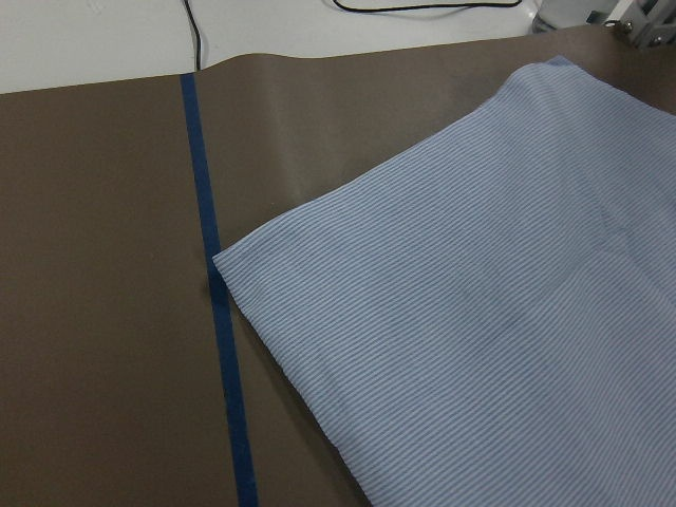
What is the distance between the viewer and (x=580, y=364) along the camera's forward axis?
299 millimetres

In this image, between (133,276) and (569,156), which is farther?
(569,156)

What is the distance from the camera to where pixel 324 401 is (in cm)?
27.8

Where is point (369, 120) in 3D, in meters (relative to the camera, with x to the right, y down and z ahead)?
(0.023, -0.100, 0.364)

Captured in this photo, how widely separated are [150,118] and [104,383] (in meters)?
0.184

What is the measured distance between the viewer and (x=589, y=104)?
0.386 meters

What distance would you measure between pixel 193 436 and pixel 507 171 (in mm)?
270

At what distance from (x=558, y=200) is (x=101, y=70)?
443 millimetres

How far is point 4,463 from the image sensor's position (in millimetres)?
254

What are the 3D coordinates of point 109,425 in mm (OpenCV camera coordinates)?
(-124, 91, 265)

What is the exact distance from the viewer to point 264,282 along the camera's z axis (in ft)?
0.998

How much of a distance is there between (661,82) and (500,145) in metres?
0.167

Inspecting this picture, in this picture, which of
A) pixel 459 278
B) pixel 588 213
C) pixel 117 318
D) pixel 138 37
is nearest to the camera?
pixel 117 318

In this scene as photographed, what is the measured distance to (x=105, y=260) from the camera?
0.303 metres

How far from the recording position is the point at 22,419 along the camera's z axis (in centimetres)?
26.3

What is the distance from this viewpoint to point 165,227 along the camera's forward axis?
31.5cm

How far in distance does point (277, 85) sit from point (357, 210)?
122 millimetres

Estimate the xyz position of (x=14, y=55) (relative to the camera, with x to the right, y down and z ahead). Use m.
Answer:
(-0.325, -0.201, 0.488)

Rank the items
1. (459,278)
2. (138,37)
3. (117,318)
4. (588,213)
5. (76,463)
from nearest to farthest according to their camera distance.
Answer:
1. (76,463)
2. (117,318)
3. (459,278)
4. (588,213)
5. (138,37)

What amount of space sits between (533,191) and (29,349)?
336 mm

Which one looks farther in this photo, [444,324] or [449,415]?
[444,324]

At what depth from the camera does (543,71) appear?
38.7 centimetres

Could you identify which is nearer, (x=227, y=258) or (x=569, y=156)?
(x=227, y=258)
